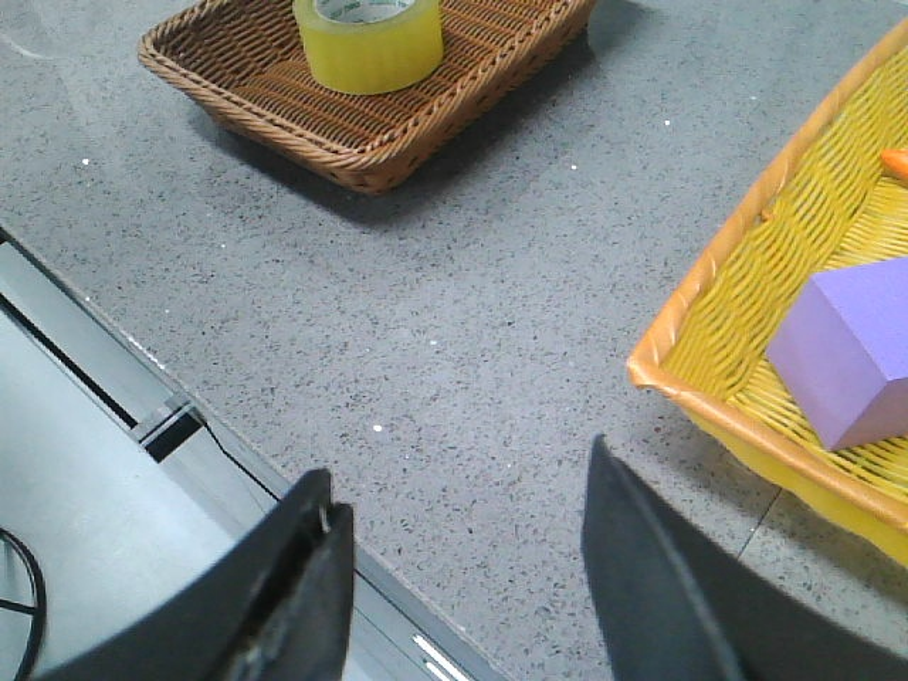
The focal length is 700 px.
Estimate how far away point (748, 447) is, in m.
0.277
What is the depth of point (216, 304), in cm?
43.8
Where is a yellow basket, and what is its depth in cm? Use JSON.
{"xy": [825, 209], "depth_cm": 41.4}
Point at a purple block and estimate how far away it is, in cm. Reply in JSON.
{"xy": [837, 351], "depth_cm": 30.7}
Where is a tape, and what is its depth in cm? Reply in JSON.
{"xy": [366, 46], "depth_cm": 50.9}
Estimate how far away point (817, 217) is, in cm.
40.9
